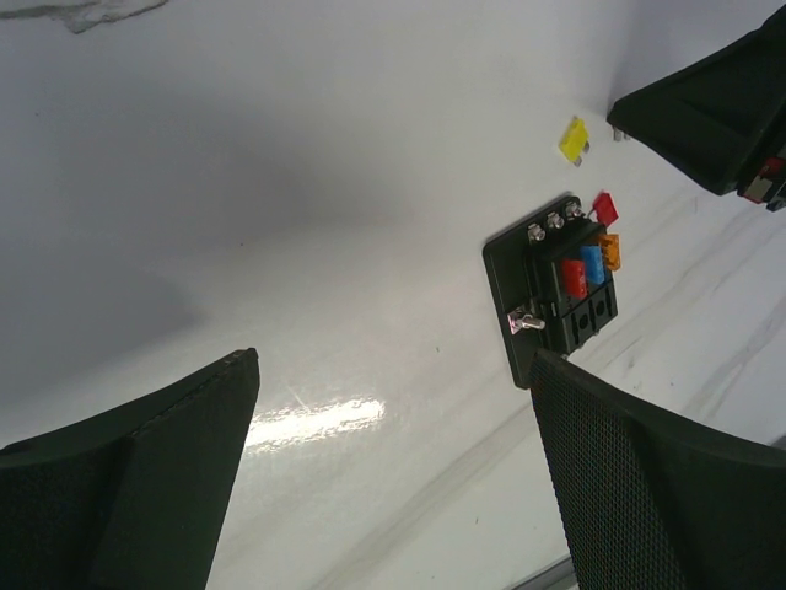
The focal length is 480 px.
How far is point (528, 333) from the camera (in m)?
0.25
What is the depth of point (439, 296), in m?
0.22
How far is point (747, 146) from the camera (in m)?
0.20
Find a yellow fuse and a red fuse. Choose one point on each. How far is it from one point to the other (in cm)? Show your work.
Yellow fuse: at (574, 144), depth ≈ 24.8 cm
Red fuse: at (574, 275), depth ≈ 22.9 cm
Difference in the image plane ≈ 7.0 cm
Depth difference = 24.8 − 22.9 = 1.9 cm
Total distance = √(difference in the image plane² + depth difference²) = √(7.0² + 1.9²) = 7.3 cm
